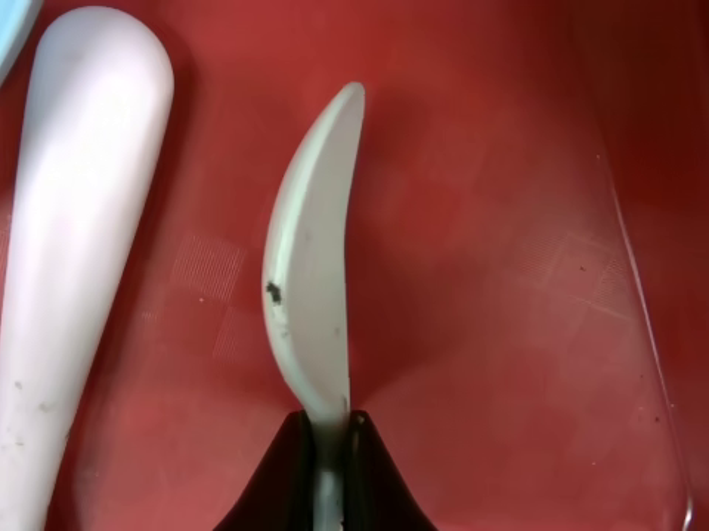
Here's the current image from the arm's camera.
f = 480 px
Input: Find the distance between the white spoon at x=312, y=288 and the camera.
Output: The scene depth at the white spoon at x=312, y=288 is 8.6 cm.
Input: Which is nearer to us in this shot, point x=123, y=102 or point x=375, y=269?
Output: Between point x=123, y=102 and point x=375, y=269, the one more in the foreground is point x=123, y=102.
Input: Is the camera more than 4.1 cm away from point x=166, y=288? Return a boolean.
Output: true
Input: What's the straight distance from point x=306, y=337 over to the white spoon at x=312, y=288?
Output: Taking depth into account, point x=306, y=337 and the white spoon at x=312, y=288 are 0.9 cm apart.
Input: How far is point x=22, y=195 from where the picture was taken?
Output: Seen from the camera, point x=22, y=195 lies at a depth of 7.5 cm.
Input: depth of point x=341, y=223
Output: Relative to the camera, point x=341, y=223 sits at a depth of 8.7 cm.
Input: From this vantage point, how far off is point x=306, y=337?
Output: The camera is separated from point x=306, y=337 by 8.6 cm.
